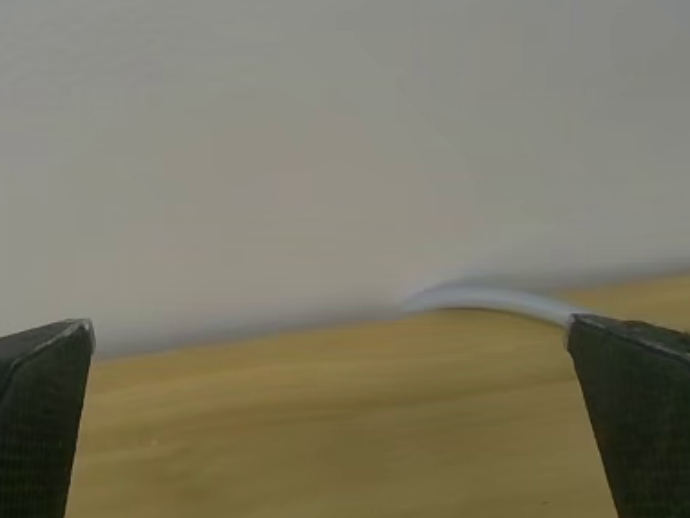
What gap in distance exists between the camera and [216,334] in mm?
280

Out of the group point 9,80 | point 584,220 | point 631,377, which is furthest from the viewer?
point 584,220

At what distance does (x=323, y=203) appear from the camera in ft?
0.805

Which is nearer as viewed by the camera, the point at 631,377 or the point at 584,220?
the point at 631,377

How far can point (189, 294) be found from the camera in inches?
10.38

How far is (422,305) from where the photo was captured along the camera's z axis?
0.284 m

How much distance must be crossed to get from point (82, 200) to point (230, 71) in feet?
0.219

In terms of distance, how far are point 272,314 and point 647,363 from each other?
0.667ft

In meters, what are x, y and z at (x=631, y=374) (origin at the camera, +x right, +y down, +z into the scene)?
(0.034, 0.014, 0.088)

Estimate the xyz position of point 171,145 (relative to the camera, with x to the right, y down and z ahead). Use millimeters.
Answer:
(-54, -35, 220)

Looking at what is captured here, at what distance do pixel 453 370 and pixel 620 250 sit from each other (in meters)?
0.082

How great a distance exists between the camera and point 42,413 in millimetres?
77

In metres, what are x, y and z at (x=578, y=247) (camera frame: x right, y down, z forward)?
(0.088, -0.004, 0.280)

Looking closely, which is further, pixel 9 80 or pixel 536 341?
pixel 536 341

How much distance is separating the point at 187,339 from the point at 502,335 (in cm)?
12.2

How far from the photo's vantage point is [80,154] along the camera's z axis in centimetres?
21.7

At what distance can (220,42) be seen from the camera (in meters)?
0.200

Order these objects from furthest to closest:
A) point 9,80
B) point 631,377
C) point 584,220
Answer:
point 584,220, point 9,80, point 631,377

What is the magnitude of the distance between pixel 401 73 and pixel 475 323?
107 millimetres

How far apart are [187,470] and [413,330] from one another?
100 millimetres

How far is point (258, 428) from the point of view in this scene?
9.95 inches

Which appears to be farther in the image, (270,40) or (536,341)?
(536,341)

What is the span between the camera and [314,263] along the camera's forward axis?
10.38 inches
